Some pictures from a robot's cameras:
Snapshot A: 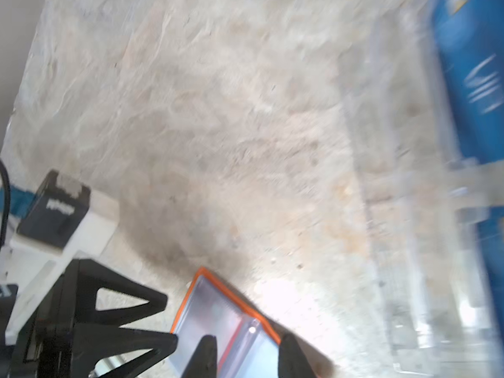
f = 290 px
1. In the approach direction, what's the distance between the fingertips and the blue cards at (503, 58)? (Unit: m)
0.068 m.
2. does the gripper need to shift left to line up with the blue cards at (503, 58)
No.
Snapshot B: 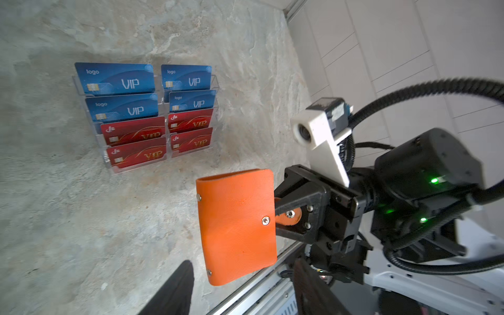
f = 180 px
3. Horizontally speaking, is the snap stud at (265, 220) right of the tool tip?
Yes.
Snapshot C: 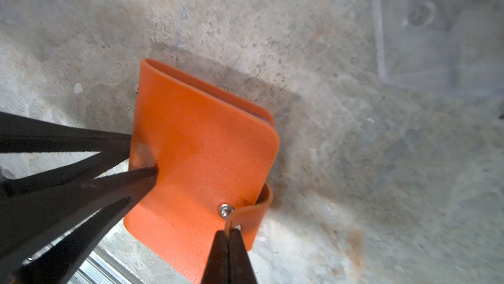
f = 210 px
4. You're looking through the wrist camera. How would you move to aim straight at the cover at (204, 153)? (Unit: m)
Left by 0.008 m, up by 0.032 m.
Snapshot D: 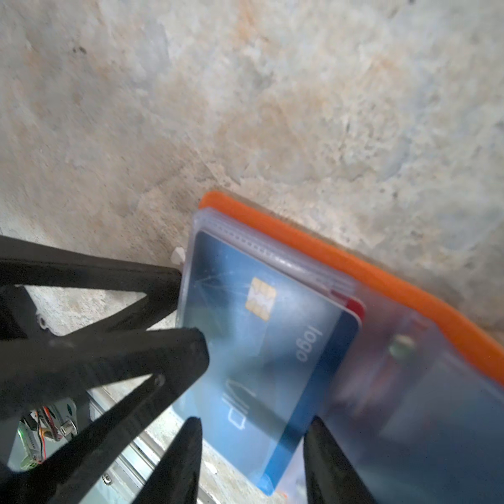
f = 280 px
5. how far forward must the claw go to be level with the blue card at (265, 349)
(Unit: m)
0.007 m.
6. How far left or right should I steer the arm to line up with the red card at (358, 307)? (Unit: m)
Right by 0.029 m.
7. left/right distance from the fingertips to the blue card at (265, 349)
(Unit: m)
Right by 0.006 m.
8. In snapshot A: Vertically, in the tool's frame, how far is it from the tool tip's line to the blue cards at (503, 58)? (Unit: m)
Up by 0.079 m.
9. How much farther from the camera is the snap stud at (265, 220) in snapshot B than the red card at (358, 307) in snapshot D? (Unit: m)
0.104 m.
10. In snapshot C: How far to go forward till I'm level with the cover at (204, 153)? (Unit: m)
0.019 m.
